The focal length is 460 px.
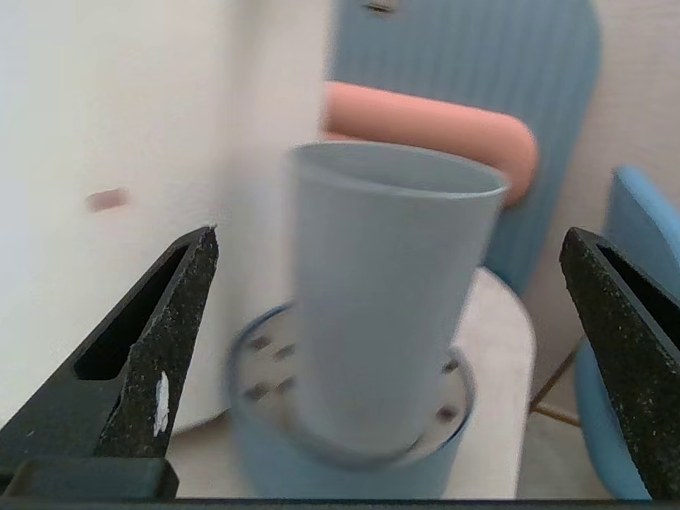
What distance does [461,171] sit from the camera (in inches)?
7.16

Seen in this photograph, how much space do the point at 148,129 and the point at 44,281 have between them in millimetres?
75

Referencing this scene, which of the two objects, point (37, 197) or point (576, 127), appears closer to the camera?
point (37, 197)

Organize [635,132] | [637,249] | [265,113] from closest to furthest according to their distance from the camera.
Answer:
[265,113]
[637,249]
[635,132]

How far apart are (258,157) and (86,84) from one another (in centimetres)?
7.3

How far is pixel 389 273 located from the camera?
15.3cm

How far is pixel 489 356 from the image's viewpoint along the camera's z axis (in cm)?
32.8

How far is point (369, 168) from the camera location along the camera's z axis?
20.3cm

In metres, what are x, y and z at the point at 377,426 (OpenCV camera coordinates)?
(0.016, 0.070, 0.187)

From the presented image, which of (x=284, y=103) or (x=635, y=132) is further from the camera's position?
(x=635, y=132)

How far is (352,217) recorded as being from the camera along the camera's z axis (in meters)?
0.144

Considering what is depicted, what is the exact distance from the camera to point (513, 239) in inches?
45.22

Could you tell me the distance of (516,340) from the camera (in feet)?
1.143

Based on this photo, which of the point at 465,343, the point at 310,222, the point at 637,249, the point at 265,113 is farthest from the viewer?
the point at 637,249

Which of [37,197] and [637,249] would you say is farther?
[637,249]

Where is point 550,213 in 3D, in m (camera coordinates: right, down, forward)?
(0.504, -0.099, 1.096)

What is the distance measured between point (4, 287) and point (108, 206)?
58 mm

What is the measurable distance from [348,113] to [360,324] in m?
1.004

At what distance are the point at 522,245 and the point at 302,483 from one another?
1.068 meters

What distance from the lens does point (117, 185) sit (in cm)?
17.2

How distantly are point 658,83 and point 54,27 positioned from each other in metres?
1.098

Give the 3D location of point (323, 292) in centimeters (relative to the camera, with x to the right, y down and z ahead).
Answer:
(-0.5, 1.3, 16.2)

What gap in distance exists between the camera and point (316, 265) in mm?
158
